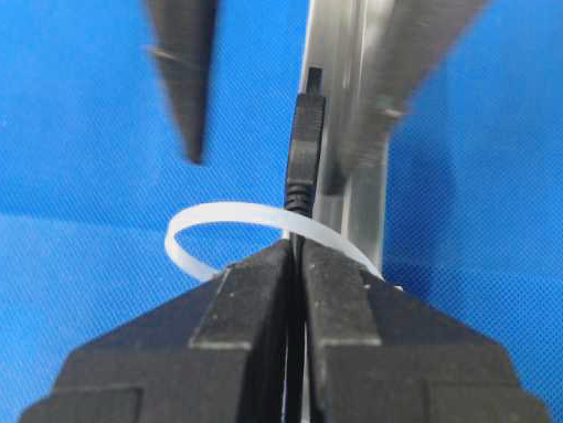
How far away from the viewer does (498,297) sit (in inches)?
8.67

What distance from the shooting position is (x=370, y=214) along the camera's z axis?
21.0cm

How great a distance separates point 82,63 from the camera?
26.7 centimetres

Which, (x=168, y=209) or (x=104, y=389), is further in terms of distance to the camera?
(x=168, y=209)

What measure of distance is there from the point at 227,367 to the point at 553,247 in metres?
0.175

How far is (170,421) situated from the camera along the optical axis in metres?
0.070

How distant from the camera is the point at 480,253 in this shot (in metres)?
0.228

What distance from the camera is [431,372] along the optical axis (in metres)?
0.079

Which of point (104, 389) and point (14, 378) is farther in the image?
point (14, 378)

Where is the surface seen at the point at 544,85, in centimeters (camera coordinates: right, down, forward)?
(9.5, -4.5, 25.7)

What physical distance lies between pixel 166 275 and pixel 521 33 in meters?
0.159

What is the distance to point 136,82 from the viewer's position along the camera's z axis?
263 mm

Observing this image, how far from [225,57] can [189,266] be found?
0.379ft

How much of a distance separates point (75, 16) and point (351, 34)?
109 millimetres

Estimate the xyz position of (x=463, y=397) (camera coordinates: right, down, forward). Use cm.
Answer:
(1.9, 1.9, 7.4)

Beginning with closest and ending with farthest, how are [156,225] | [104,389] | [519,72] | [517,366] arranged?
1. [104,389]
2. [517,366]
3. [156,225]
4. [519,72]

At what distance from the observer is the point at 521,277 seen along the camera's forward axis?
8.79 inches
